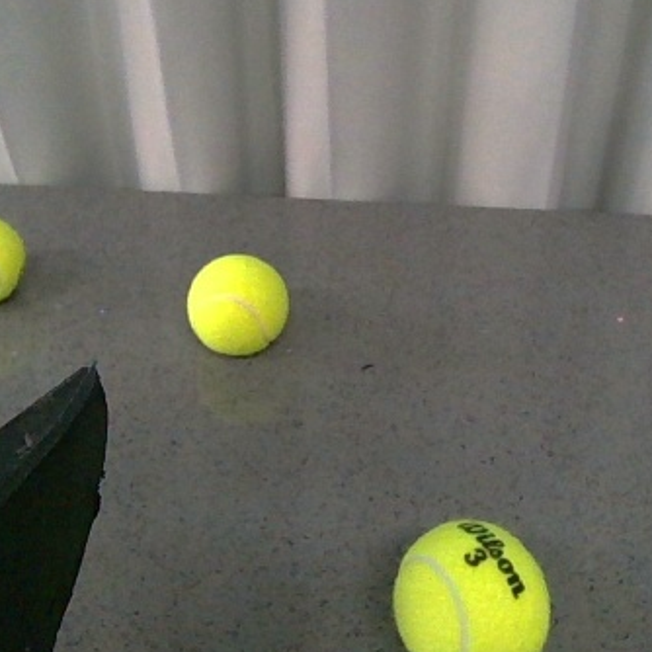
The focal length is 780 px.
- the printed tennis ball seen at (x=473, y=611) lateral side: right
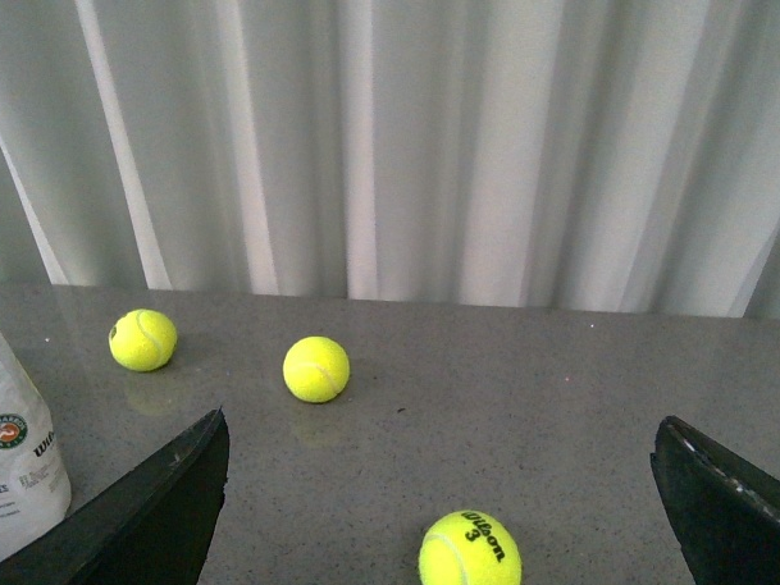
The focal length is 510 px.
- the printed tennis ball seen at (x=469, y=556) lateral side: right
